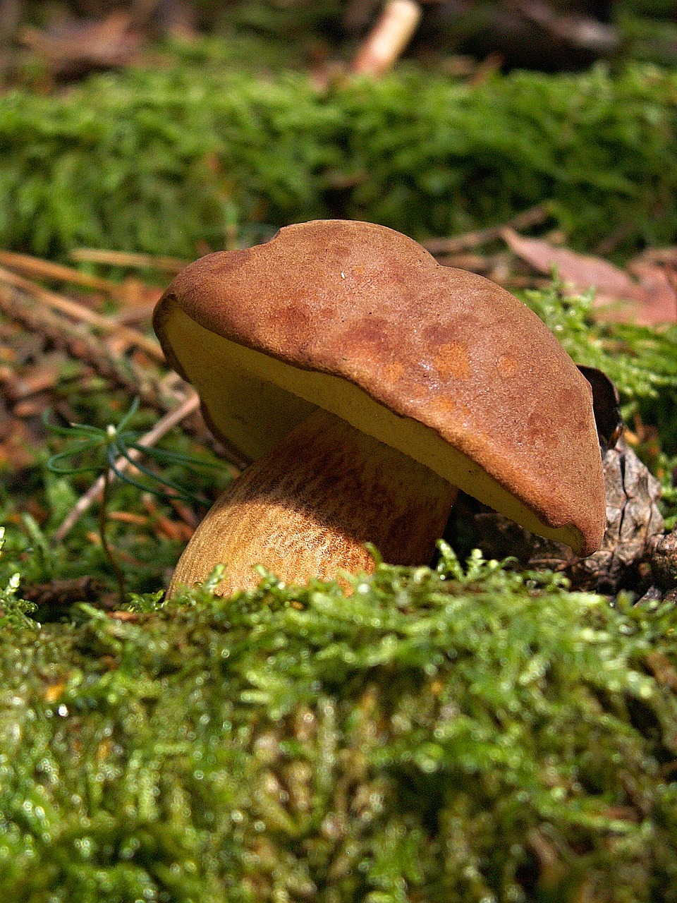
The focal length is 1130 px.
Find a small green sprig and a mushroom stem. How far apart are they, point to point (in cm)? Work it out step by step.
Small green sprig: pixel (107, 465), depth ≈ 20.0 cm
Mushroom stem: pixel (318, 511), depth ≈ 17.3 cm
Gap in the image plane ≈ 3.8 cm
Depth gap = 20.0 - 17.3 = 2.7 cm
Straight-line distance = sqrt(gap in the image plane^2 + depth gap^2) = sqrt(3.8^2 + 2.7^2) = 4.7 cm
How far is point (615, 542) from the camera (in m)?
0.189
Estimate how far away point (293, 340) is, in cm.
15.2
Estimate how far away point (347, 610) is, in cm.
14.0
